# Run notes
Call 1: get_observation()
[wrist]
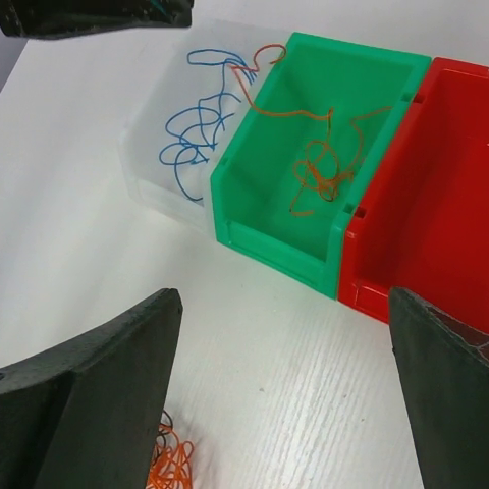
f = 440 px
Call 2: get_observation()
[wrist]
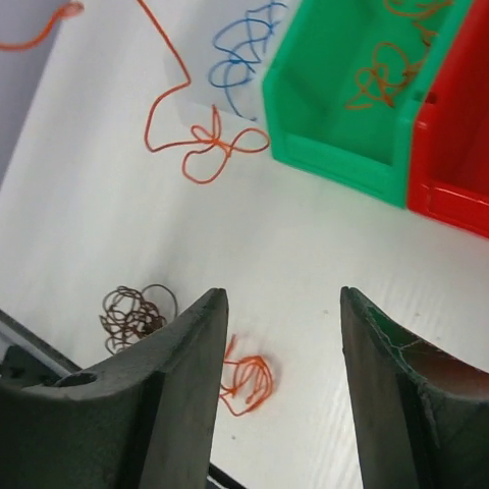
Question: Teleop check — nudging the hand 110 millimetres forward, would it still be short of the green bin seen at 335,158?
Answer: Yes

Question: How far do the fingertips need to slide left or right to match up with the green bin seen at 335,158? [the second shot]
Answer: Roughly 37 millimetres to the right.

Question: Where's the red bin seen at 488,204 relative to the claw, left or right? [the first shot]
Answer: For the red bin seen at 488,204, it's right.

